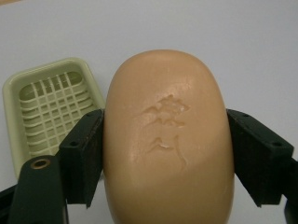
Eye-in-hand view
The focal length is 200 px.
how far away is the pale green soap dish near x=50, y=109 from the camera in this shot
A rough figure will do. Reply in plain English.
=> 20 cm from the camera.
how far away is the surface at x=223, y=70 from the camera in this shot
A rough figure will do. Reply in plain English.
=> 26 cm from the camera.
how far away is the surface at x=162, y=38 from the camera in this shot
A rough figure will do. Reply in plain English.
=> 28 cm from the camera.
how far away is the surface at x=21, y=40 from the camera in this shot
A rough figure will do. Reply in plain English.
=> 26 cm from the camera.
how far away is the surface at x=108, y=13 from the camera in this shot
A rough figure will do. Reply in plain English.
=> 30 cm from the camera.
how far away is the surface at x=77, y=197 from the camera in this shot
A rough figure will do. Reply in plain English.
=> 7 cm from the camera.
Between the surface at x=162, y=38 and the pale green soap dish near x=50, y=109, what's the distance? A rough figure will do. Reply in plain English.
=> About 17 cm apart.
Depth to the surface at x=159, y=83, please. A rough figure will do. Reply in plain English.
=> I'd say 8 cm.
